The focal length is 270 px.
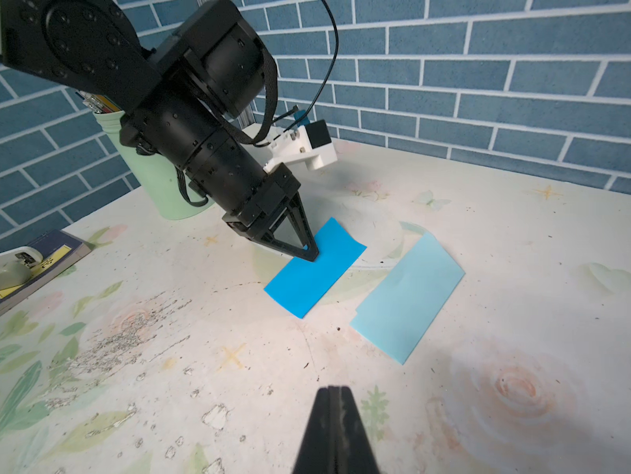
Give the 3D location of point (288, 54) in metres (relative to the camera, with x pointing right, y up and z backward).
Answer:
(-0.057, 0.367, -0.590)

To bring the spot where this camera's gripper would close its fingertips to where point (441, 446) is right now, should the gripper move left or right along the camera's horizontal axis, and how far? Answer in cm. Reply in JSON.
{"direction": "right", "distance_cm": 8.5}

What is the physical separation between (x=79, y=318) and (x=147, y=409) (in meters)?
0.173

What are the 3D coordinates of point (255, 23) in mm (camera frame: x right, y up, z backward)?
(-130, 435, -603)

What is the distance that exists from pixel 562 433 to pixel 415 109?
452 mm

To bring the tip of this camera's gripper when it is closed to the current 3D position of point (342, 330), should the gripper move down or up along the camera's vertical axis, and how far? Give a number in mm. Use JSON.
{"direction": "down", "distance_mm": 33}

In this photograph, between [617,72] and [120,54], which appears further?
[617,72]

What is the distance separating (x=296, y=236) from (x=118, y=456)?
247mm

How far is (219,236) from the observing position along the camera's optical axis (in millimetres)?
401

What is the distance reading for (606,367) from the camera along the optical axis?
0.642 ft

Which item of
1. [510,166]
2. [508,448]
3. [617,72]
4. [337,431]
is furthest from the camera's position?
[510,166]

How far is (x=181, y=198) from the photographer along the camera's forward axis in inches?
17.06

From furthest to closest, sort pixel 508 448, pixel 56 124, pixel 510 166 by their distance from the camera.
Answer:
pixel 56 124
pixel 510 166
pixel 508 448

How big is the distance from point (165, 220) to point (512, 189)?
1.757ft

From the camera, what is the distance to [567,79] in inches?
12.86

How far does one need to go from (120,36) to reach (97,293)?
304 millimetres

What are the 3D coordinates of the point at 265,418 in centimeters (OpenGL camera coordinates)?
(-4.1, -13.9, -21.6)

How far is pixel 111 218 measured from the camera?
495 mm

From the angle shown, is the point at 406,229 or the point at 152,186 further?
the point at 152,186

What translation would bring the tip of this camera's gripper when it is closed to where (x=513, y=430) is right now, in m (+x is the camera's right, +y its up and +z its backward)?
(0.138, -0.076, -0.087)

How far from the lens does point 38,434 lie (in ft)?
0.792

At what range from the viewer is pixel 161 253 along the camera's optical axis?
39.6 cm

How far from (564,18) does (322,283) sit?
1.319 feet

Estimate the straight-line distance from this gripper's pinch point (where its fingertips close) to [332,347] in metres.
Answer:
0.162

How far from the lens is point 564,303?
0.238 m

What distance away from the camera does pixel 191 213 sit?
1.479 ft
